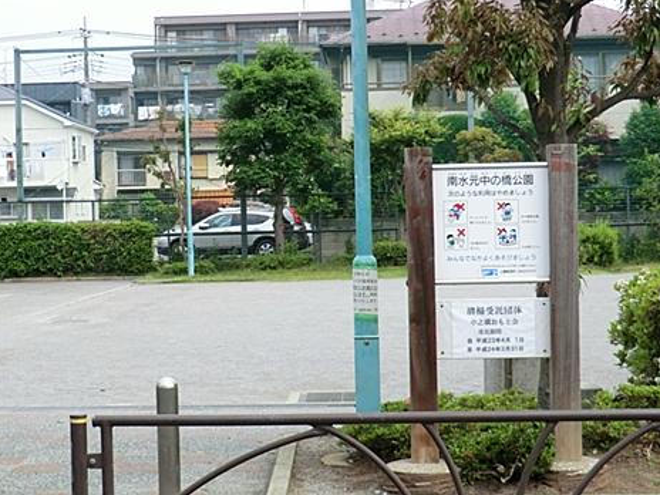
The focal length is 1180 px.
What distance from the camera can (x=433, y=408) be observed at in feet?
23.9

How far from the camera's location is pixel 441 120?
1551 inches

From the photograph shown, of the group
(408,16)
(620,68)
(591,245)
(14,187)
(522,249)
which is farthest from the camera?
(14,187)

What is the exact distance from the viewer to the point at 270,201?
109ft

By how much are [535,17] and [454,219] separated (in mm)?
1481

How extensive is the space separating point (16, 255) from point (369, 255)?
26.1 m

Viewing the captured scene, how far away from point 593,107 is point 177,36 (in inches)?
2774

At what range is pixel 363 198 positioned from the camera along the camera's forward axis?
28.0 ft

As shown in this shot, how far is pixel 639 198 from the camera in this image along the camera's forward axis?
34869 millimetres

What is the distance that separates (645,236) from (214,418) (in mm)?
30368

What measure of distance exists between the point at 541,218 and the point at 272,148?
25546mm

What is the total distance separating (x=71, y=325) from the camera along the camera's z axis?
1984cm

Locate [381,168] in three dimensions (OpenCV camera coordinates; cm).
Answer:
(150, -229, 3438)

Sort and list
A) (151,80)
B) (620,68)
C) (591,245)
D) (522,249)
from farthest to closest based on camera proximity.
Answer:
(151,80)
(591,245)
(620,68)
(522,249)

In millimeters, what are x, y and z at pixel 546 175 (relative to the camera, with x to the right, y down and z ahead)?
(1334, -443, 7336)

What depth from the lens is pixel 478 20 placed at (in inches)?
303

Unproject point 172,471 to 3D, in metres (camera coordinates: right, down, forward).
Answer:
(-0.98, 1.40, 7.40)

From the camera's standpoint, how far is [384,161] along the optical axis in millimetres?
34195

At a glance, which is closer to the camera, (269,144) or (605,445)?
(605,445)

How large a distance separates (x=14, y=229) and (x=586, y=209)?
16740 mm

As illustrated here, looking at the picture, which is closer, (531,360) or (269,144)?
(531,360)

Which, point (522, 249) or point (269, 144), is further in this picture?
point (269, 144)

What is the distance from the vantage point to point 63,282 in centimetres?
3234
